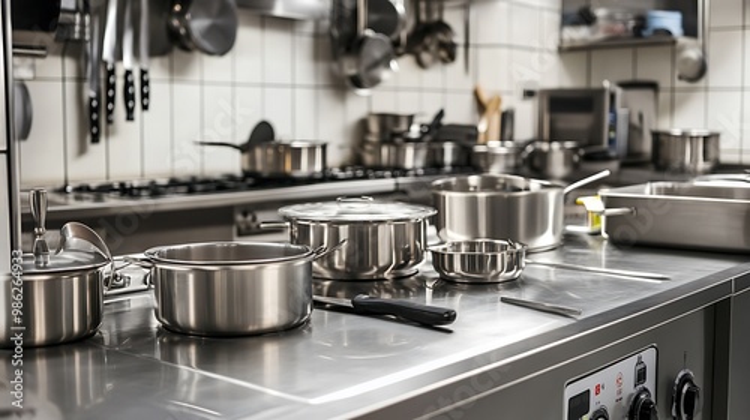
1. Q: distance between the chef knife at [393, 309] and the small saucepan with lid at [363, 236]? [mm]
249 millimetres
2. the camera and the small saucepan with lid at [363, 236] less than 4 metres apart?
yes
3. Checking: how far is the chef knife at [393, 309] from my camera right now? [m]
2.067 metres
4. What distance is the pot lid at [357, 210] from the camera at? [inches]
92.3 inches
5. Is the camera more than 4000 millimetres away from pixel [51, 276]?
no
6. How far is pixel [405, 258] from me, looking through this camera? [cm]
233.1 centimetres
